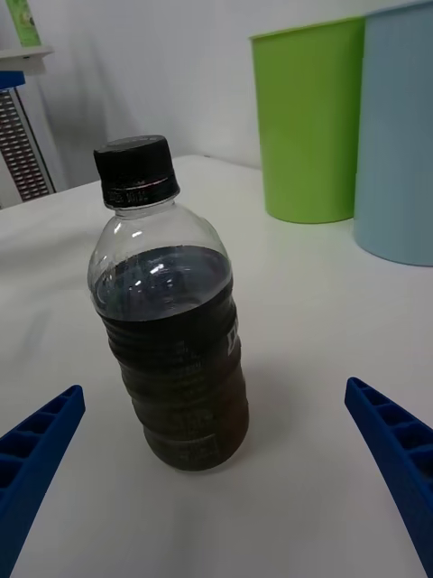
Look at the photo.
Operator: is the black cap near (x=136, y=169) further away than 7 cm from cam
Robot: yep
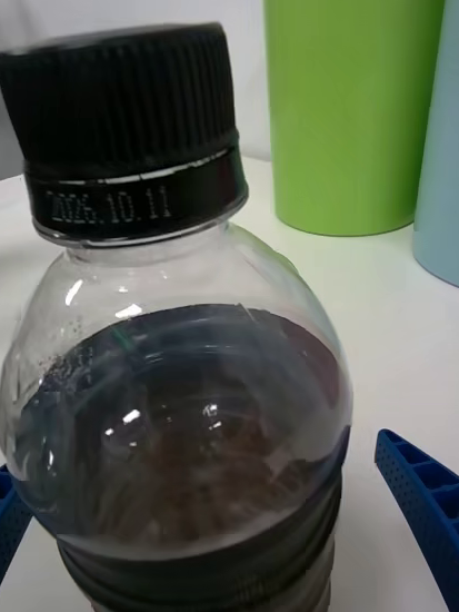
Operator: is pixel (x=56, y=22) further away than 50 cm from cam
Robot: yep
